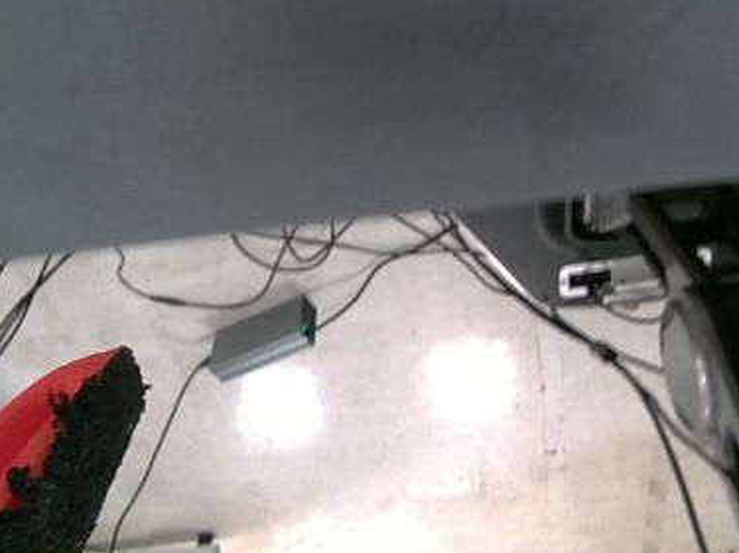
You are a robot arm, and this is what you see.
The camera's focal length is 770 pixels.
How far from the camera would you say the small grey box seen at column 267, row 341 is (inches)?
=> approximately 55.3 in
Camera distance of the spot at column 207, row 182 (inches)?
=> approximately 9.6 in
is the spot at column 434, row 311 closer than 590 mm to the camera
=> no
